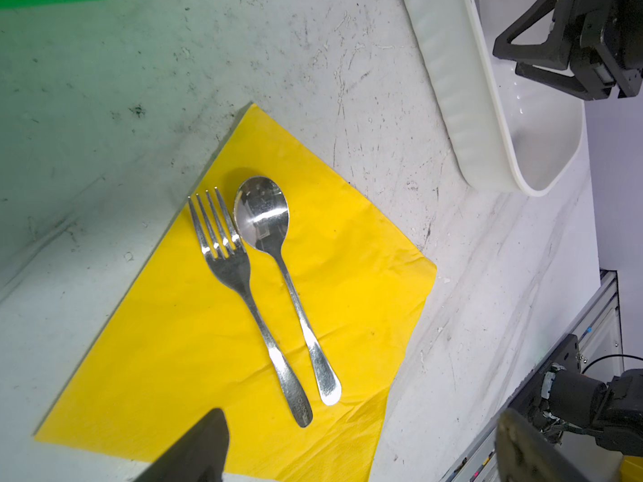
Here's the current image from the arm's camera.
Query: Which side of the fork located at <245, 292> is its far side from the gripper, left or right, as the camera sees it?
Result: Left.
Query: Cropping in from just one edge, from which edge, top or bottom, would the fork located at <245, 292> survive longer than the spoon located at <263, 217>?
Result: Top.
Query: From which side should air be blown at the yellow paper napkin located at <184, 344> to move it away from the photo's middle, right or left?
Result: Right.
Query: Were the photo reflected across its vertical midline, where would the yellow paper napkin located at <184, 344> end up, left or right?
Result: Right.
